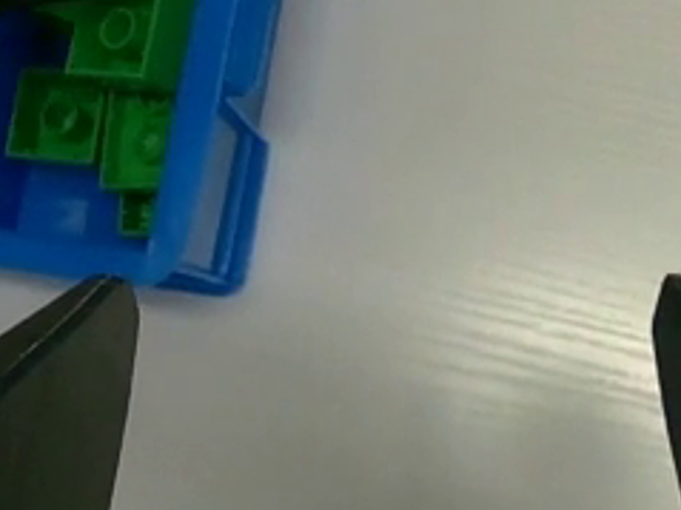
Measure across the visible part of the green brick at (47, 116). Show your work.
True size ≈ 3.1 cm
Endpoints: (15, 111), (100, 125)
Apparent size = sqrt((100 - 15)^2 + (125 - 111)^2) = 86 px
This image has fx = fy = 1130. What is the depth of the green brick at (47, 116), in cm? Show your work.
Depth = focal length * true size / apparent size = 1130 * 3.1 / 86 = 40.7 cm
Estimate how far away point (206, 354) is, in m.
0.377
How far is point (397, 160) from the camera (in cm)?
38.4
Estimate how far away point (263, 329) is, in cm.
37.7
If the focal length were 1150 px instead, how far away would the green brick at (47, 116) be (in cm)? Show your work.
Depth = focal length * true size / apparent size = 1150 * 3.1 / 86 = 41.5 cm
